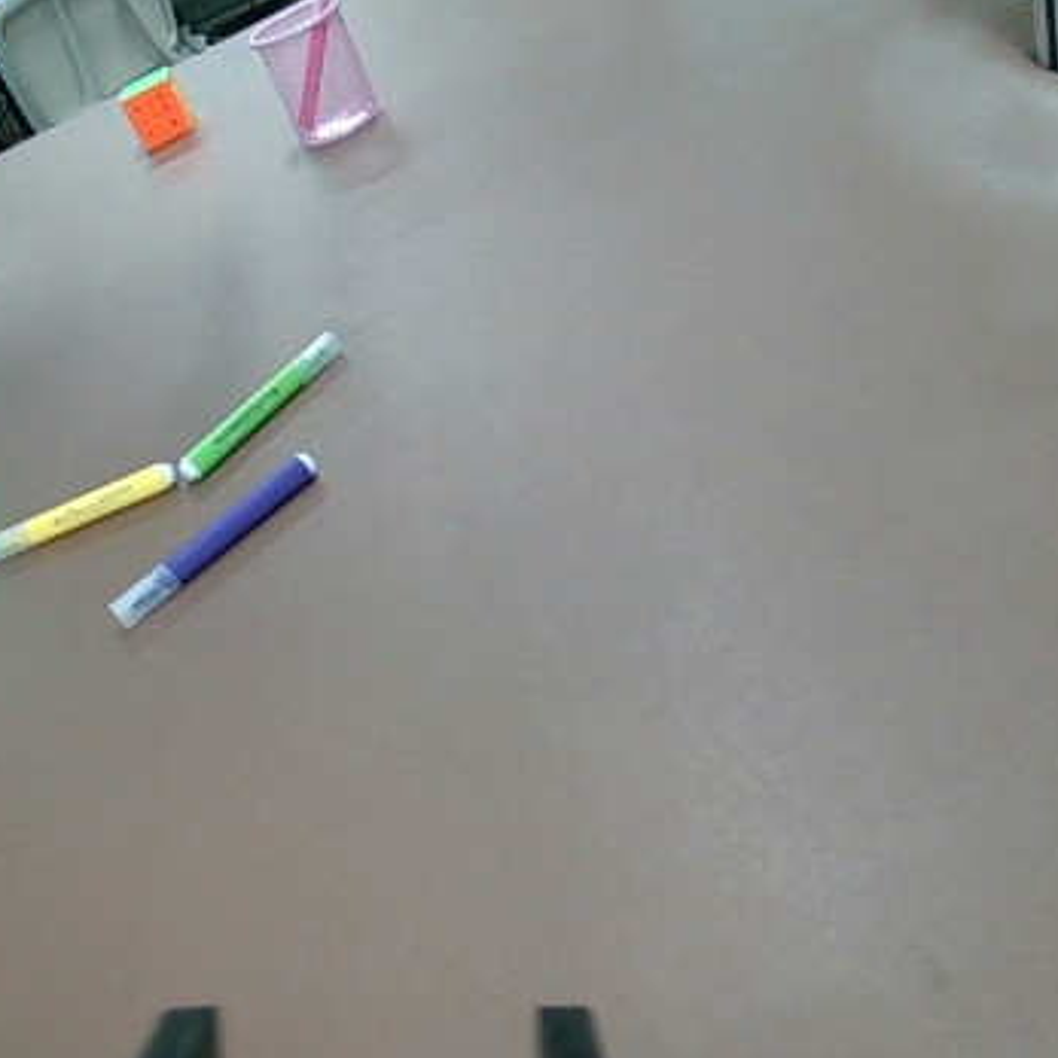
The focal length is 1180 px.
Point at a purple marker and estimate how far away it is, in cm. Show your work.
Pixel: (196, 553)
Opposite edges: (119, 617), (312, 463)
Apparent span = sqrt((312 - 119)**2 + (617 - 463)**2) = 247 px
Actual span ~ 12.8 cm
Depth = focal length * actual span / apparent span = 1180 * 12.8 / 247 = 61.1 cm
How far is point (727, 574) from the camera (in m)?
0.456
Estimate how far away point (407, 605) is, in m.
0.519
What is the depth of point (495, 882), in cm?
39.1
